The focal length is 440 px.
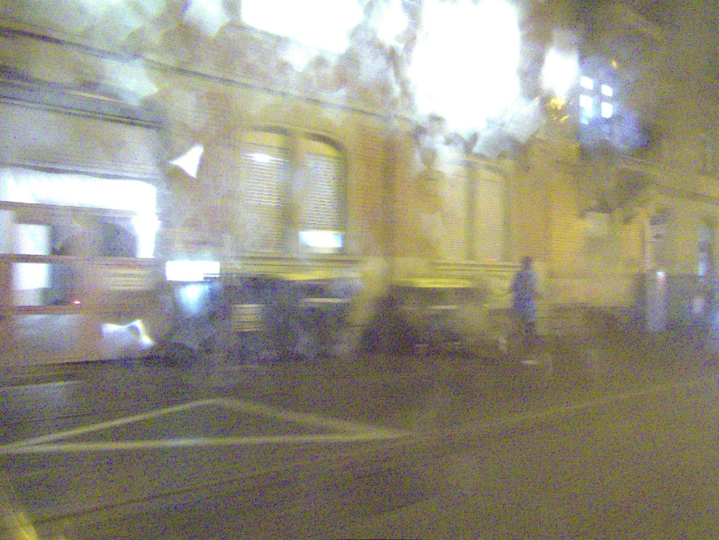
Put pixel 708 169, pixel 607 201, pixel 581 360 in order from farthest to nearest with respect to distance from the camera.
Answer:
pixel 708 169
pixel 607 201
pixel 581 360

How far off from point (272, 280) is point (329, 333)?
131 cm

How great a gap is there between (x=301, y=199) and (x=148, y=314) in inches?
120

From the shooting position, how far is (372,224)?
28.2ft

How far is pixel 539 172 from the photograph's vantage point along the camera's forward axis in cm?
1065

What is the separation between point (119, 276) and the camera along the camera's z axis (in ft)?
22.4

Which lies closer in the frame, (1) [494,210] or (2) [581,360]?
(2) [581,360]

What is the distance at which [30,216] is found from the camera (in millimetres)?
6335

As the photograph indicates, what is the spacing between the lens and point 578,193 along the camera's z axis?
11189 millimetres

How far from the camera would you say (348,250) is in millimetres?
8333

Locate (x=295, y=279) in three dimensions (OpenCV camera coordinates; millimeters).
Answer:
(-1002, 150, 7099)

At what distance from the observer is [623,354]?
25.7 ft

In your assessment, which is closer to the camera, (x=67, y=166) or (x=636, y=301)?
(x=67, y=166)

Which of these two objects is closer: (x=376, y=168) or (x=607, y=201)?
(x=376, y=168)

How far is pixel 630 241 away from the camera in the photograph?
41.0 feet

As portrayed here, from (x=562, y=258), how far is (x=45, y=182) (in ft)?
35.1

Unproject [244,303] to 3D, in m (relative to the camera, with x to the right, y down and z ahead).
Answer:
(-1.68, 0.46, 6.57)

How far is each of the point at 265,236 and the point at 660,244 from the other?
10.9 m

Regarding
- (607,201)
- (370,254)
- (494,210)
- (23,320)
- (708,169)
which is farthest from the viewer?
(708,169)

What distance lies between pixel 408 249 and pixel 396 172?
4.79 ft

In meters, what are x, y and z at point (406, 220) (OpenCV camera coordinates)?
(0.94, -0.95, 8.78)

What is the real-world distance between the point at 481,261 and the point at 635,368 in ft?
12.1

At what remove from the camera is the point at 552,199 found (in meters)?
10.9
